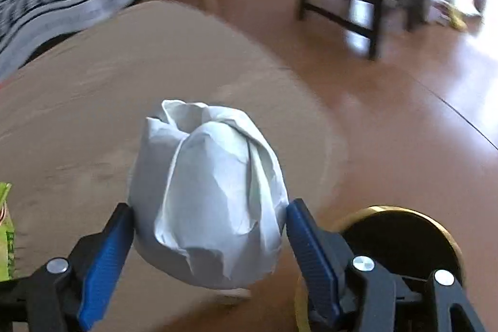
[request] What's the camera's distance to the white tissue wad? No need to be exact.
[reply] Estimated at 9 centimeters.
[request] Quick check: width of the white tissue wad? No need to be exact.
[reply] It measures about 6 centimeters.
